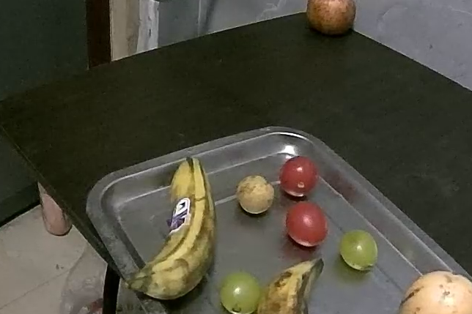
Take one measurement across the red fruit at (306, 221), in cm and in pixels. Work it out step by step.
Physical size ≈ 3.2 cm
Edge pixels: (306, 202), (306, 247)
Size in pixels = 247 - 202 = 45 px
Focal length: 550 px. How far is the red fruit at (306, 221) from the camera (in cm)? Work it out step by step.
Depth = focal length × physical size / size in pixels = 550 × 3.2 / 45 = 39.1 cm
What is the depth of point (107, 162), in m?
0.439
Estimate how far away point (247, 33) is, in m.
0.665
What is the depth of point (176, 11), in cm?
90.6
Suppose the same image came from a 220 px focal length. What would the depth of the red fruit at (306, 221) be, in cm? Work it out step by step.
Depth = focal length × physical size / size in pixels = 220 × 3.2 / 45 = 15.6 cm
